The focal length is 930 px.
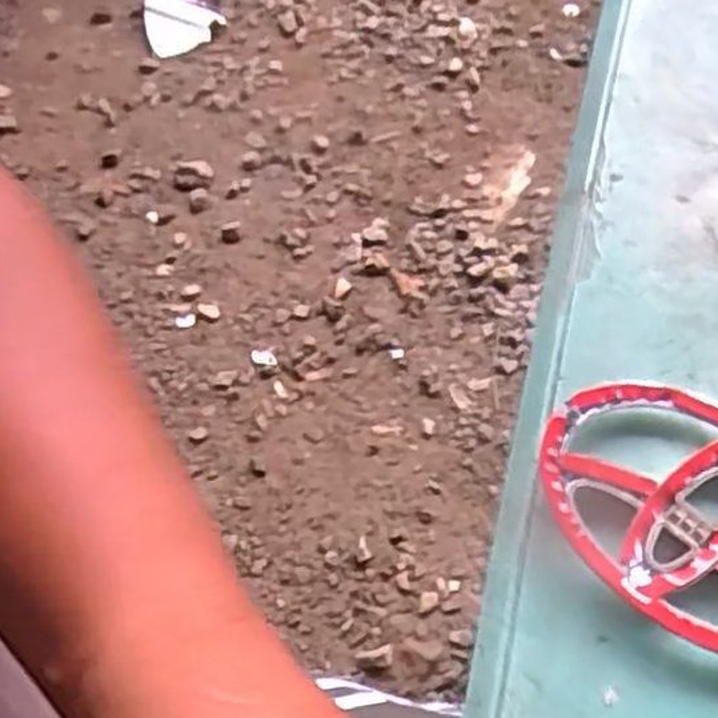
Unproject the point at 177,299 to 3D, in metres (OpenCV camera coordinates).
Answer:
(-0.228, -0.073, 1.241)

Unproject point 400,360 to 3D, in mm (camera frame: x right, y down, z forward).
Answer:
(54, 4, 1167)

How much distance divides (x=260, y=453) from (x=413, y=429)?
18.6 cm

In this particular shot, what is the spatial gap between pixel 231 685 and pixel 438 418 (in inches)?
36.52

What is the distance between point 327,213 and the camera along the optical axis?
130.3cm

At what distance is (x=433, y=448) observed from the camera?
3.628 ft

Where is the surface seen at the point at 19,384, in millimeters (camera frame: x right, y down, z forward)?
(-94, 8, 273)

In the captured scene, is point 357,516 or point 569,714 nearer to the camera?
point 569,714

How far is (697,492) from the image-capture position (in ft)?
1.013

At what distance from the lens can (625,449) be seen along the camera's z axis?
12.93 inches

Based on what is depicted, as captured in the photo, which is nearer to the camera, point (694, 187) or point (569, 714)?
point (569, 714)

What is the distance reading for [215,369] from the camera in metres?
1.187

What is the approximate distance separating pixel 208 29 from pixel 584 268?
4.071ft

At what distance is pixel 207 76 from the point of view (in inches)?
57.60

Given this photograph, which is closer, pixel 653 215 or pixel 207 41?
pixel 653 215

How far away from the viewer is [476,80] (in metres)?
1.417

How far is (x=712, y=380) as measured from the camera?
0.338 meters

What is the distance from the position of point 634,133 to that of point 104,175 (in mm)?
1074

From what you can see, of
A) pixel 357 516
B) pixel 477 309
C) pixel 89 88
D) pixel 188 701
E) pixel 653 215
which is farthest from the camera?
pixel 89 88

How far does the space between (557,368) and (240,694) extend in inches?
7.51

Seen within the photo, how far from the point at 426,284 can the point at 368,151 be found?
0.796 ft

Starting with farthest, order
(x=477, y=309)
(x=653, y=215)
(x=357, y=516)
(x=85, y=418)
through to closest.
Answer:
(x=477, y=309)
(x=357, y=516)
(x=653, y=215)
(x=85, y=418)

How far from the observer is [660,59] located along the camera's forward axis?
1.367ft
